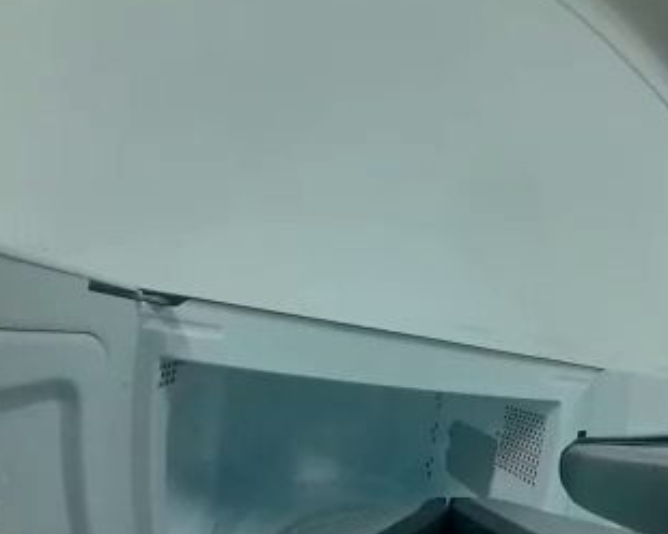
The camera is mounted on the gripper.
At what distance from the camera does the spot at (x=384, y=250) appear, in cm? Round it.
It's about 54 cm away.
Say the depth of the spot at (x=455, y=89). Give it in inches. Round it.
The camera is 25 in from the spot at (x=455, y=89).
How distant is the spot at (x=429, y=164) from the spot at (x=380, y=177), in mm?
My estimate is 102 mm.
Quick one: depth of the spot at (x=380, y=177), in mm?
Roughly 566 mm from the viewpoint.
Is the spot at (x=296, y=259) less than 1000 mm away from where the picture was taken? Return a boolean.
True
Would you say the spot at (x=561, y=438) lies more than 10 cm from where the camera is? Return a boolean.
True
